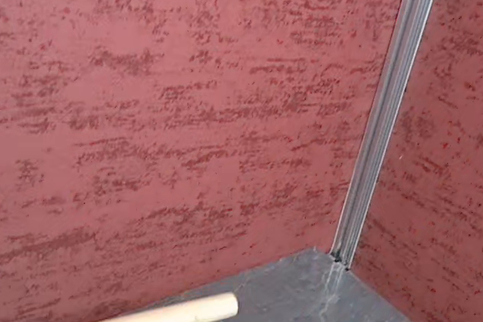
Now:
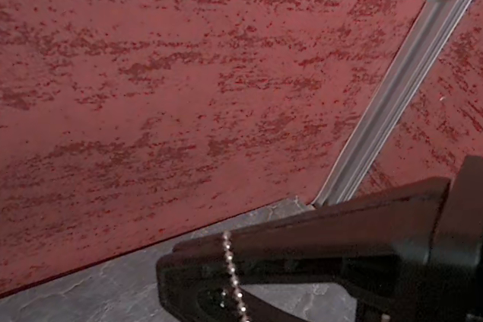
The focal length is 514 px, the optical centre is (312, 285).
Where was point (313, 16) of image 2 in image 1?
[292, 119]
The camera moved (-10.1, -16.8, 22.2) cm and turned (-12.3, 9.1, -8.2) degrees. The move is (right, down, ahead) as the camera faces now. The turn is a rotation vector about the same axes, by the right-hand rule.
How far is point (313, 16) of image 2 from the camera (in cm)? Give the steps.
In image 1: (292, 119)
Lens distortion: small, but non-square pixels can throw off triangulation
Depth ≈ 45.7 cm
